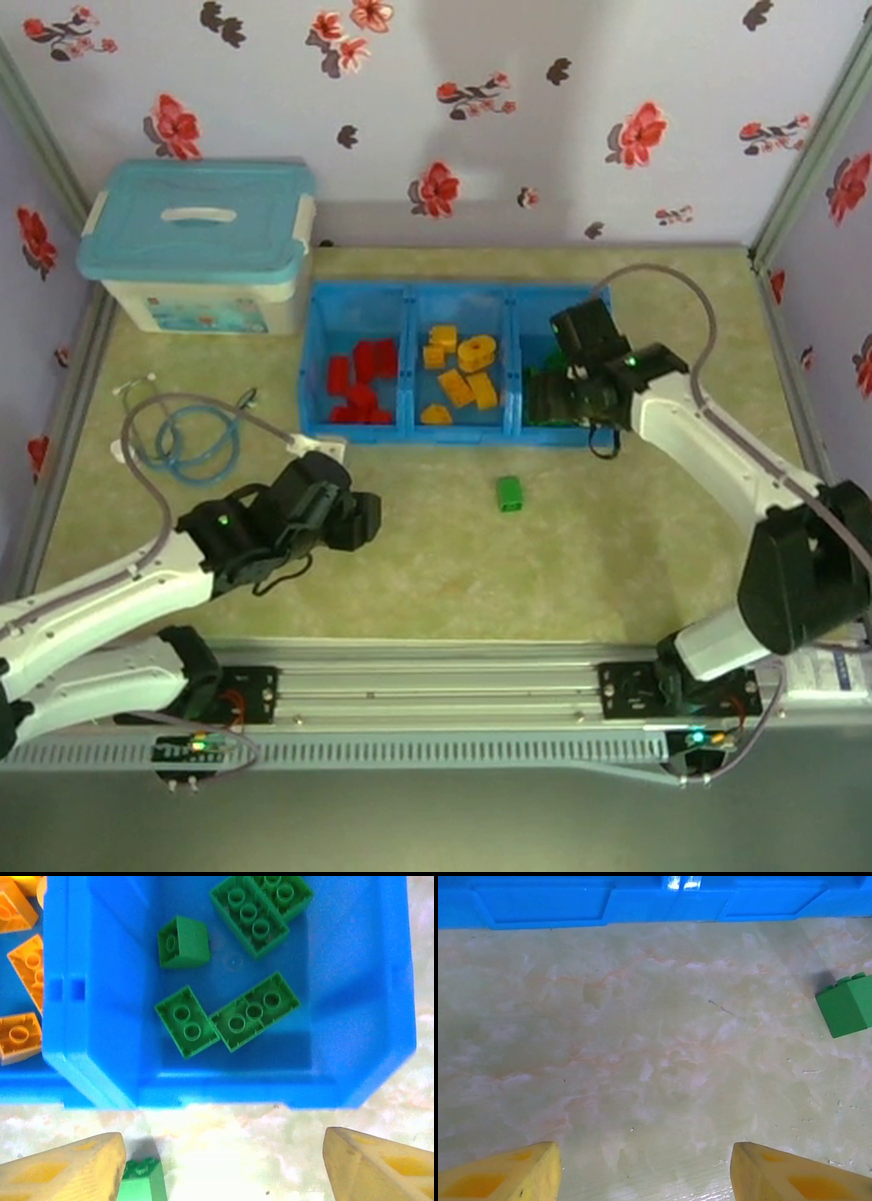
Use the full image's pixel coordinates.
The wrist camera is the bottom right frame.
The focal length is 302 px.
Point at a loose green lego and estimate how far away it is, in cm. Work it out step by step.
Location: (851, 1005)
Opposite edges: (844, 978), (862, 1029)
Span in pixels = √((862 - 844)² + (1029 - 978)²) = 54 px
Real span ≈ 4.2 cm
Distance = focal length · real span / span in pixels = 302 · 4.2 / 54 = 23.5 cm
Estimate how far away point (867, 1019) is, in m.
0.223
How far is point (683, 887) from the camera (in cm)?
17.8
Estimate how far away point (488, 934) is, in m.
0.203
